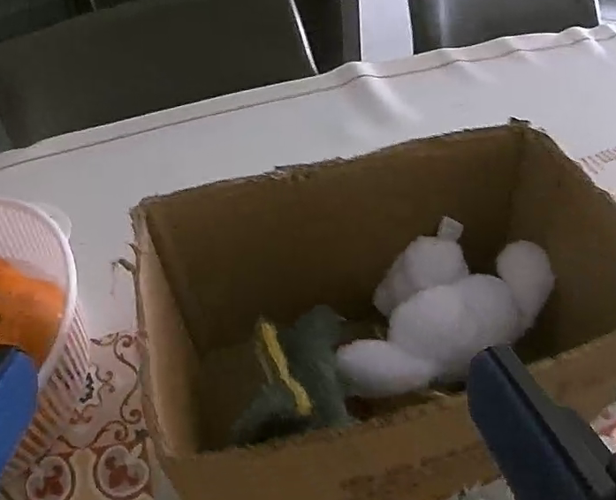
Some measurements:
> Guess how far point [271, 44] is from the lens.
Point [271, 44] sits about 60.0 cm away.
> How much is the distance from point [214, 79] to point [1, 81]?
The distance is about 25.8 cm.
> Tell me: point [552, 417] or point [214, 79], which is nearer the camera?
Point [552, 417], it seems.
